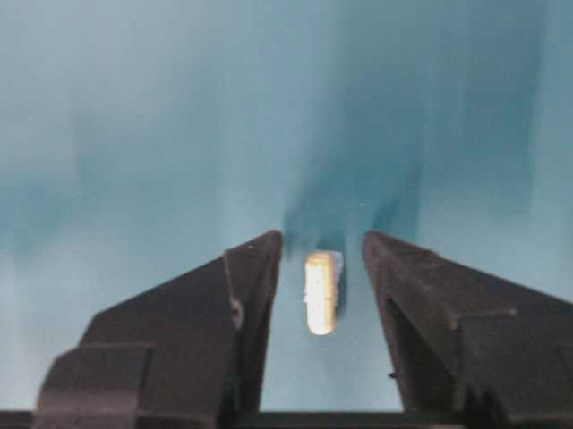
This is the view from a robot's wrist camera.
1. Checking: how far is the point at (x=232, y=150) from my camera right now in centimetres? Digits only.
14.8
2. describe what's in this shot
Two dark gripper fingers reach in from the bottom edge on either side of a small pale rod-like piece, over a plain blue-grey surface.
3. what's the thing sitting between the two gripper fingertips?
a short cream-coloured rod or peg
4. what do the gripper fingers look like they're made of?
dark plastic or rubber
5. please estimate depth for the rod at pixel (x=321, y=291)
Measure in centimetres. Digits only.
14.2
